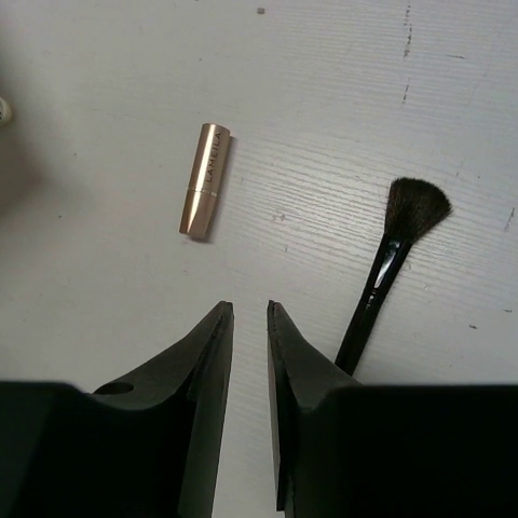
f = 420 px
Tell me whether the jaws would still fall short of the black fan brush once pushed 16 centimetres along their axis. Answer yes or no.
No.
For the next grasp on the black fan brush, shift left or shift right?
Right.
